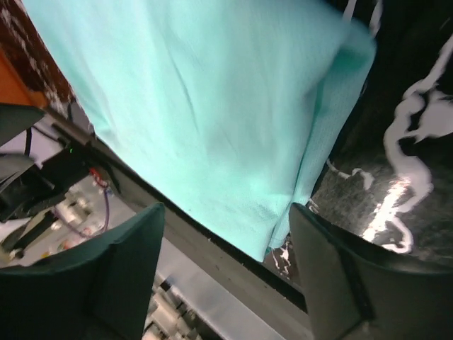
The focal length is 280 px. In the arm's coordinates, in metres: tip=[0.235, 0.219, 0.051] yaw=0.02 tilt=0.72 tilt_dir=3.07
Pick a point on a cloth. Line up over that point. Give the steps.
Cloth: at (224, 99)
Going straight down, the gripper lands at: (259, 178)
Offset right in the image ≈ -0.020 m
Offset up in the image ≈ 0.047 m
Image right, in the arm's axes = (cos(yaw), sin(yaw)) = (cos(0.02), sin(0.02)) = (1.000, 0.020)
Image up, in the arm's axes = (-sin(yaw), cos(yaw)) = (-0.020, 1.000)
Move = offset right × image right + offset up × image up = -0.020 × (1.000, 0.020) + 0.047 × (-0.020, 1.000) = (-0.021, 0.047) m
New position = tip + move = (0.235, 0.219) + (-0.021, 0.047) = (0.214, 0.266) m
Distance to move = √((-0.021)² + 0.047²) = 0.051 m
Already lined up (within 0.02 m)? 0.051 ≥ 0.02, so no
